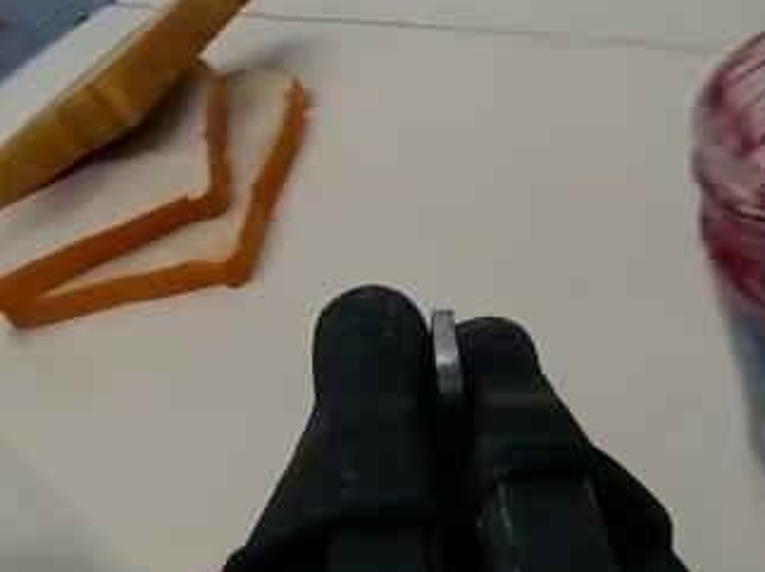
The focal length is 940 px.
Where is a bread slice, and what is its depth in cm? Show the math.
Position in the image: (110, 101)
Endpoints: (92, 70), (137, 122)
Size in the image = √((137 - 92)² + (122 - 70)²) = 69 px
Actual size ≈ 2.5 cm
Distance = focal length × actual size / size in the image = 940 × 2.5 / 69 = 34.1 cm
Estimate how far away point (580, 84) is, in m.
0.310
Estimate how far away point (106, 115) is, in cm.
34.6
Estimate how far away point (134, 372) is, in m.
0.306
